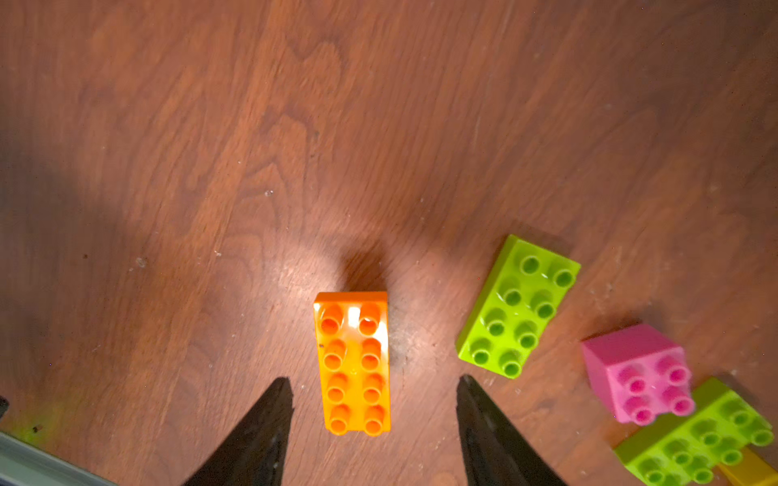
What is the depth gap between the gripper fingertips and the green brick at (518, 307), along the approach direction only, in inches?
1.6 in along the approach axis.

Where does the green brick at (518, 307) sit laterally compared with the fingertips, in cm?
For the green brick at (518, 307): 6.6 cm to the right.

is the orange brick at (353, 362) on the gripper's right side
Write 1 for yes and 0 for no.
0

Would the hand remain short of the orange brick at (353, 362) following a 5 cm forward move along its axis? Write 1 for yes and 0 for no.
0

